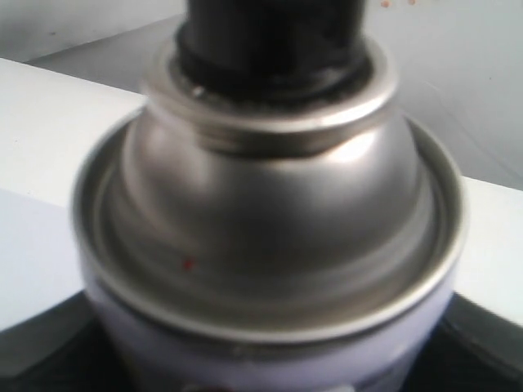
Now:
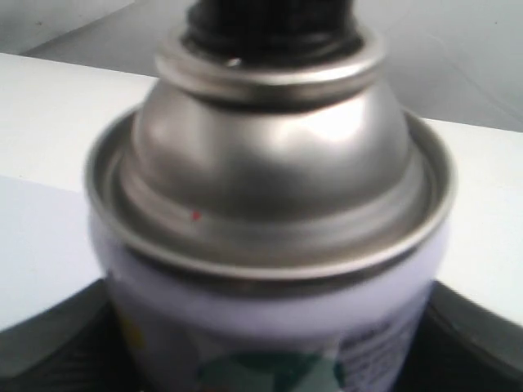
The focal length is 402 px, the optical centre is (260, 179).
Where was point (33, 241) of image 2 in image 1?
[35, 263]
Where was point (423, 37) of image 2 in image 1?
[425, 86]
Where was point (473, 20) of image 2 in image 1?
[473, 76]
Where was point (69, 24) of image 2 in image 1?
[83, 37]
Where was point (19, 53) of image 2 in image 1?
[26, 61]
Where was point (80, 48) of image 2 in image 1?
[90, 61]
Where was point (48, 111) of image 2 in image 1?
[57, 126]
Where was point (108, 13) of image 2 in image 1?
[122, 31]
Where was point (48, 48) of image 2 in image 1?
[57, 58]
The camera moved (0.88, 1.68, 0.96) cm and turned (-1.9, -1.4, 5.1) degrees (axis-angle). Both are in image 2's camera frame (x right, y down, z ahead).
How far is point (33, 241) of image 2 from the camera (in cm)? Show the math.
Same point in image 1: (35, 263)
Lens distortion: small
Corrected for the turn = (35, 263) rotated by (1.9, 1.4, -5.1) degrees = (57, 267)
Disparity in y = 267 - 241 = 26 px
Pixels from centre = 267 - 179 = 88 px
Depth = (focal length × move down - pixels from centre × move ahead) / disparity = (402 × 1.68 - 88 × 0.96) / 26 = (675.36 - 84.48) / 26 = 590.88 / 26 = 22.7 cm
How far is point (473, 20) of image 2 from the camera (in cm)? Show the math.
Same point in image 1: (473, 76)
Lens distortion: small
Corrected for the turn = (473, 76) rotated by (1.9, 1.4, -5.1) degrees = (477, 41)
Disparity in y = 41 - 20 = 21 px
Pixels from centre = 41 - 179 = -138 px
Depth = (focal length × move down - pixels from centre × move ahead) / disparity = (402 × 1.68 - (-138) × 0.96) / 21 = (675.36 - (-132.48)) / 21 = 807.84 / 21 = 38.5 cm
